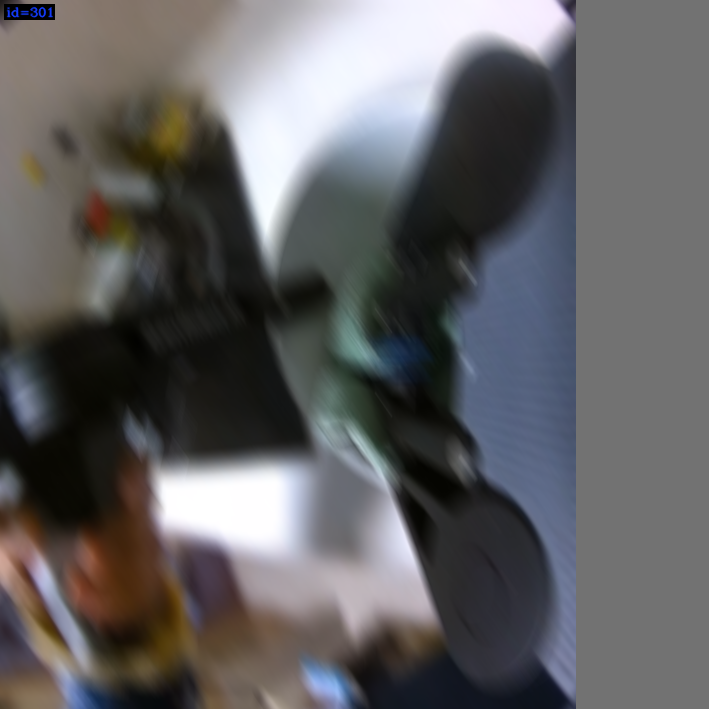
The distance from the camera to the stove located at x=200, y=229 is 40.4cm.
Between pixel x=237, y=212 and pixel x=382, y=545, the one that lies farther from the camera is pixel x=237, y=212.
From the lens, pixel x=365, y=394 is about 11.2cm away.
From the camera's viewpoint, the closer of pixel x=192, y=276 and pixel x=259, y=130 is pixel x=259, y=130.
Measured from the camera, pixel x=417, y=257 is 8.0cm away.
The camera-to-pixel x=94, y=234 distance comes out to 48.5cm.
